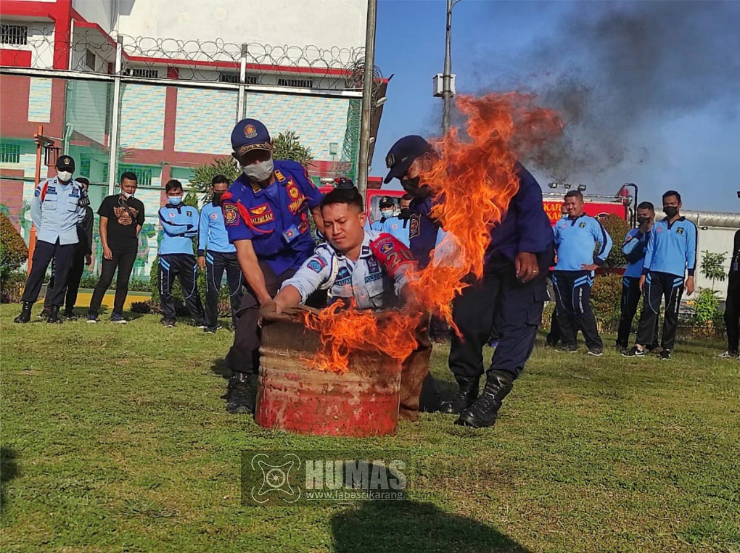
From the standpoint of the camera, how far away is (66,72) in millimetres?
16656

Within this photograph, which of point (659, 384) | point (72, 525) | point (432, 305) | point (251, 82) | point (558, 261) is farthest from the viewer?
point (251, 82)

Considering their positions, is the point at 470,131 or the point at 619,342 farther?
the point at 619,342

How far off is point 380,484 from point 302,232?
237 centimetres

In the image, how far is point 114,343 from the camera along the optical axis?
8.70 metres

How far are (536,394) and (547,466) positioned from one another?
2483 millimetres

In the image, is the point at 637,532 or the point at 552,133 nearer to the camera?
the point at 637,532

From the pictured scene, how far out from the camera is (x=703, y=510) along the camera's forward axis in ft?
11.7

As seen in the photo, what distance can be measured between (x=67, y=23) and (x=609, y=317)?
771 inches

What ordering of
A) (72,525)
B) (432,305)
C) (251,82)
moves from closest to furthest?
(72,525) < (432,305) < (251,82)

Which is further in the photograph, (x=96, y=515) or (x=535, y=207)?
(x=535, y=207)

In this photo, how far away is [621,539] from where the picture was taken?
10.3ft

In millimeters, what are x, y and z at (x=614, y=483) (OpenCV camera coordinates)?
(1273, 1078, 3938)

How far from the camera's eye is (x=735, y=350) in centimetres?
1045

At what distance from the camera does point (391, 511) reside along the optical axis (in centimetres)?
338

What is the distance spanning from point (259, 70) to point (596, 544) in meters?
20.1

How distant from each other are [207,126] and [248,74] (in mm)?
6869

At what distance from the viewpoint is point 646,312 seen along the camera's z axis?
1023 cm

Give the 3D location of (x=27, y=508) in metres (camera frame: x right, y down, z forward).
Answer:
(-1.44, 0.97, 3.18)

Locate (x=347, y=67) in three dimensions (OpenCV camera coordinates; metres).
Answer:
(-0.62, -5.85, 21.25)

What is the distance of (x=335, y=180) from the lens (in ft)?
43.0

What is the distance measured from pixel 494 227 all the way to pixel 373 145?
21351mm

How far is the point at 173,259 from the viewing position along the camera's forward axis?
1117 cm
